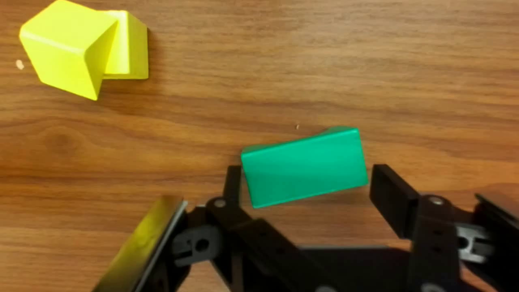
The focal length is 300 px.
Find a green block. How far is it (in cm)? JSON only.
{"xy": [306, 170], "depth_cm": 15.5}
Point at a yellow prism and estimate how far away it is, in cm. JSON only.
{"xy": [67, 49], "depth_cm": 13.2}
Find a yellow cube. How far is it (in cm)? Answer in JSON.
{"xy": [136, 49], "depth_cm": 16.2}
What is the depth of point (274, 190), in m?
0.156
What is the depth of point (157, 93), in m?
0.181
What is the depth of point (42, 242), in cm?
19.0
